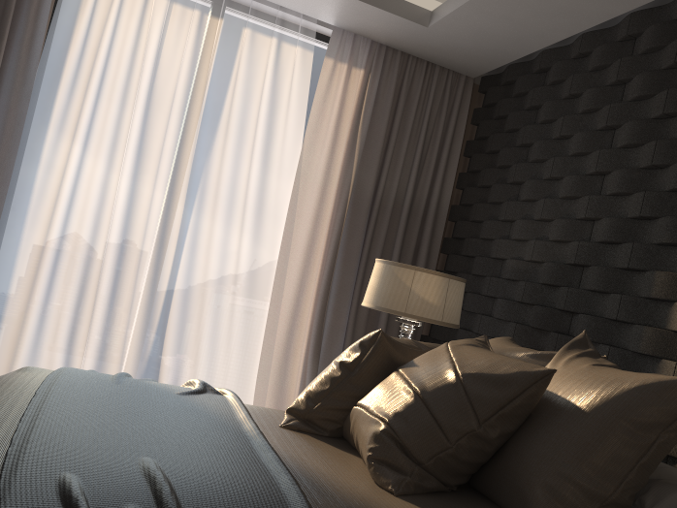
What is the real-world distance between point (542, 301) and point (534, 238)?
0.36 metres

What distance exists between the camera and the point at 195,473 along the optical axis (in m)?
1.82

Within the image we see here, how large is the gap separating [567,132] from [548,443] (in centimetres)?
215

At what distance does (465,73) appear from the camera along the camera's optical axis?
5.17m

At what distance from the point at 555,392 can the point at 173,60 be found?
3.05m

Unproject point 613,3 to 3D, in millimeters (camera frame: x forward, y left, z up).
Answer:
(3553, -1158, 1054)

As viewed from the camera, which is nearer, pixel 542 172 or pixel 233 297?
pixel 542 172

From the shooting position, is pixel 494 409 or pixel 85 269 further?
pixel 85 269

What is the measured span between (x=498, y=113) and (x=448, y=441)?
2920 mm

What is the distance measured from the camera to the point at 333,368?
2.68m

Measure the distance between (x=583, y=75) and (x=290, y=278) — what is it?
1966 mm

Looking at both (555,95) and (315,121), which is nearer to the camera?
(555,95)

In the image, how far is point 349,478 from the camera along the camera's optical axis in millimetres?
2164

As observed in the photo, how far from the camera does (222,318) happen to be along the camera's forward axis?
187 inches

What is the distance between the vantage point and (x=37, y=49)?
427cm

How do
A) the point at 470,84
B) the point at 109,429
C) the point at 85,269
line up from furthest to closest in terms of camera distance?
the point at 470,84
the point at 85,269
the point at 109,429

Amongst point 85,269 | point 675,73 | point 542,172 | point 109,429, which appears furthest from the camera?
point 85,269

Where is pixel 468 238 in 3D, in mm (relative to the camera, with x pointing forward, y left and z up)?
(4725, -727, 89)

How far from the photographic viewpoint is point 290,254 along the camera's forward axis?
16.0 ft

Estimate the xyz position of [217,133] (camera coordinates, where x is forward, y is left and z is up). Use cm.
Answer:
(466, 65, 66)

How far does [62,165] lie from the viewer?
4.35m

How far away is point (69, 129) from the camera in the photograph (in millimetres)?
4346

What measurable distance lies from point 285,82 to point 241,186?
63 cm
